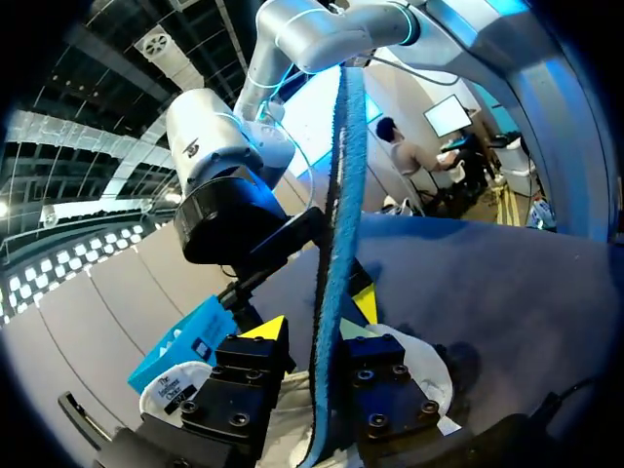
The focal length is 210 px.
**Question:** Which is the more distant of the surface at x=321, y=97 and the surface at x=179, y=281? Reply in plain English.
**Answer:** Probably the surface at x=179, y=281.

**Question:** How far does the surface at x=196, y=305 lie from the point of view of this shot, in meters? Reply in plain English.
**Answer:** Its depth is about 2.18 m.

**Question:** Taking depth into account, what's the distance between the surface at x=179, y=281 and the surface at x=135, y=282, in meters? Reply in plain English.
**Answer:** I get 0.61 m.

**Question:** Does the surface at x=135, y=282 lie beyond 3 m of the camera? Reply YES or NO.
**Answer:** NO

**Question:** What's the z-distance of the surface at x=153, y=266 from the camera, in meters? Reply in plain English.
**Answer:** About 1.96 m.

**Question:** please estimate depth for the surface at x=405, y=186
In meters, please. Reply in plain English.
**Answer:** Estimated at 1.85 m.

**Question:** how far between the surface at x=196, y=305 and the surface at x=321, y=97
In meters, please. Reply in plain English.
**Answer:** Just about 2.63 m.

